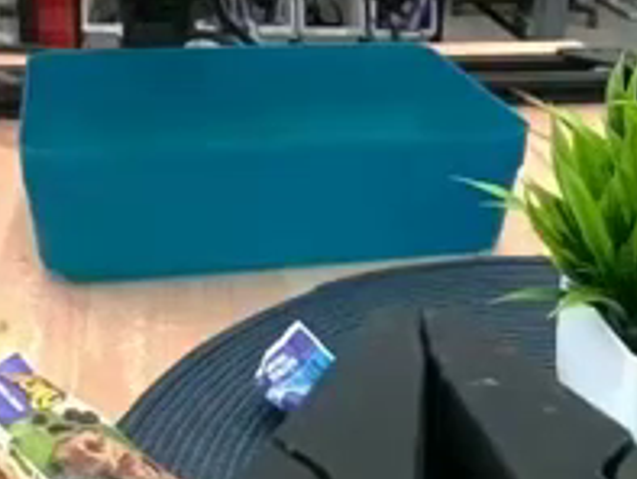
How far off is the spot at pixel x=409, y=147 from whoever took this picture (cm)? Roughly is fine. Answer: It's 51 cm away.
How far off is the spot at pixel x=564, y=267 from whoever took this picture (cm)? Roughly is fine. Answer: It's 33 cm away.
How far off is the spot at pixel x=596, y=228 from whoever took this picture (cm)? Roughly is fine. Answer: It's 32 cm away.
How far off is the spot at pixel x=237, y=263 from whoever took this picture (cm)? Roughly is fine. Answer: It's 52 cm away.
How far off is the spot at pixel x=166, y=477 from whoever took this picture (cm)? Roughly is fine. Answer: It's 35 cm away.
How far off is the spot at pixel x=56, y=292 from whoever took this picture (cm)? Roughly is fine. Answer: It's 50 cm away.
